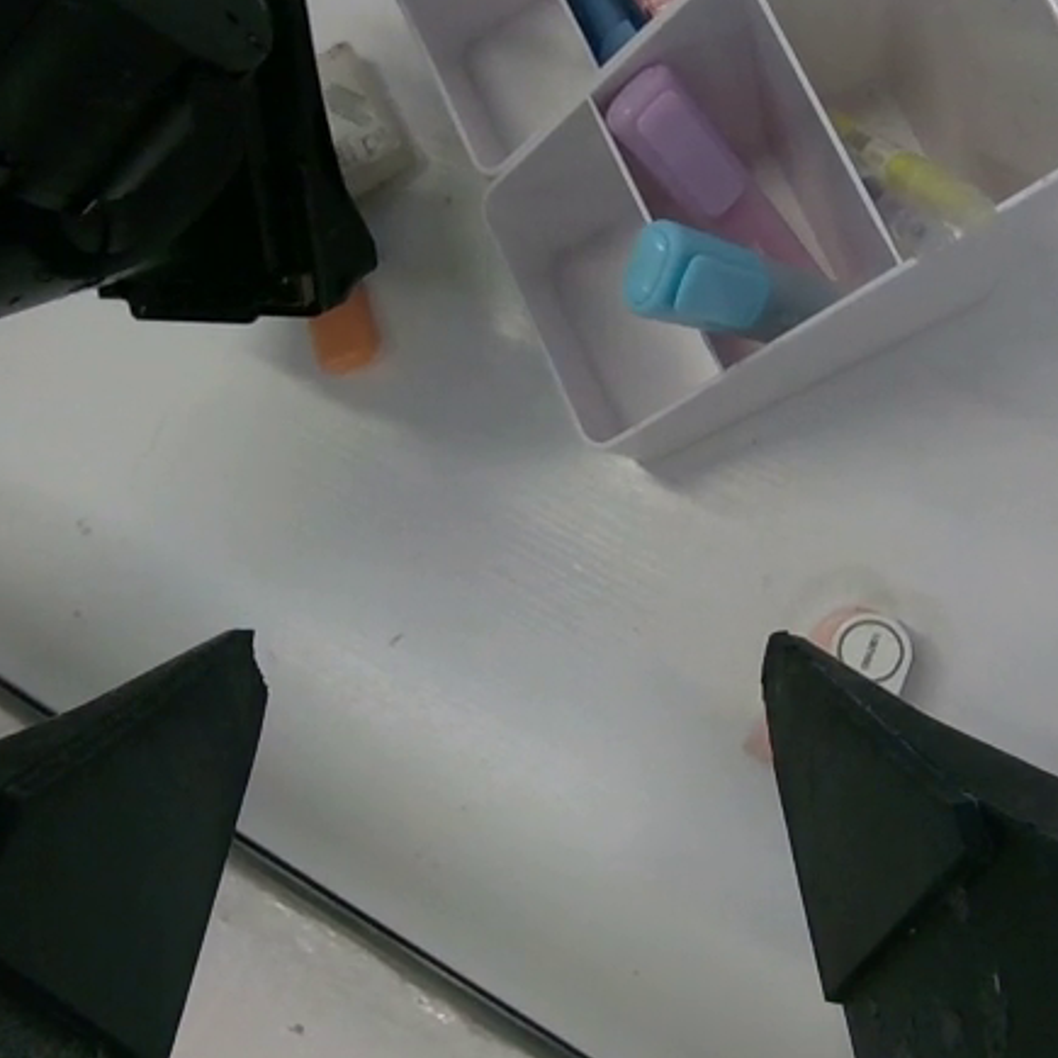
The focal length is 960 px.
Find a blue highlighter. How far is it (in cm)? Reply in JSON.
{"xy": [689, 278], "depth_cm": 22.2}
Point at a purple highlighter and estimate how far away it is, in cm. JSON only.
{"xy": [657, 120], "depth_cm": 26.8}
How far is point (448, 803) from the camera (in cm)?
38.4
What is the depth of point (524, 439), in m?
0.376
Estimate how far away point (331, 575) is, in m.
0.399
